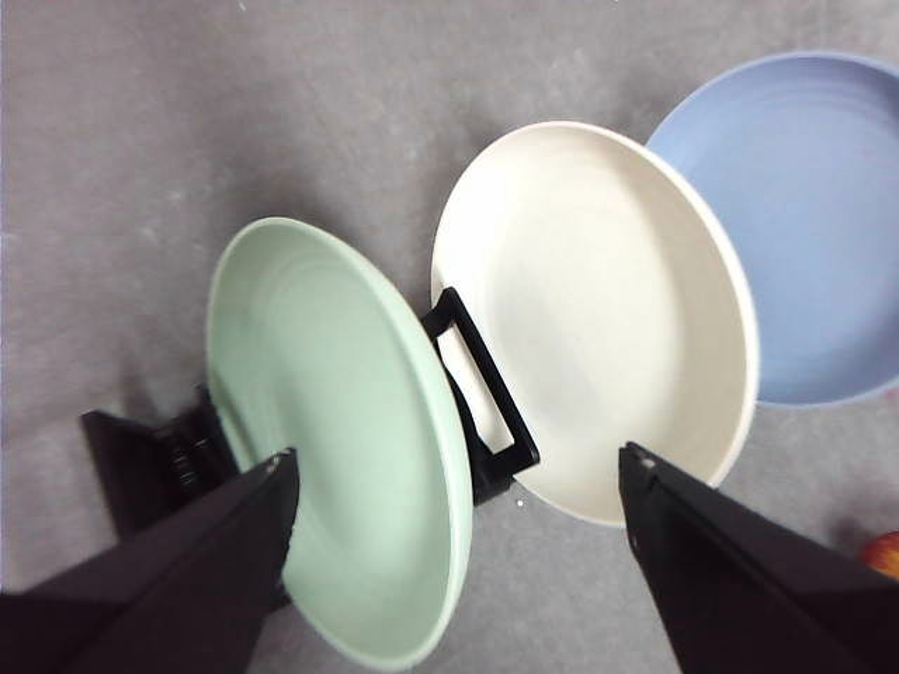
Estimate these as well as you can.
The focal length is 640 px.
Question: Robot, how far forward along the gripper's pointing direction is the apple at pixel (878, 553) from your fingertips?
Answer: Estimated 214mm.

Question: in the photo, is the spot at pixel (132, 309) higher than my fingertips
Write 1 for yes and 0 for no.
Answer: 1.

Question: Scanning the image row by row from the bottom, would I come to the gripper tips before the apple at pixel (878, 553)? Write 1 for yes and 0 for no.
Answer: 0.

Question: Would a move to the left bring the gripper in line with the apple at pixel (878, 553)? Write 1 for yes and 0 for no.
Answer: 0

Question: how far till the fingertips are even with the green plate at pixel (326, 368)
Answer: Close to 167mm.

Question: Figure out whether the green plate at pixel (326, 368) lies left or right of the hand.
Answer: Left, judging by the image.

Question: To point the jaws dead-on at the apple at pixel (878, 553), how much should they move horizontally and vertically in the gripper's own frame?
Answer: Shift 263mm right and 197mm down.

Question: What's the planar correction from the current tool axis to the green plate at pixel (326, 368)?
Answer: Move 64mm left and 50mm down.

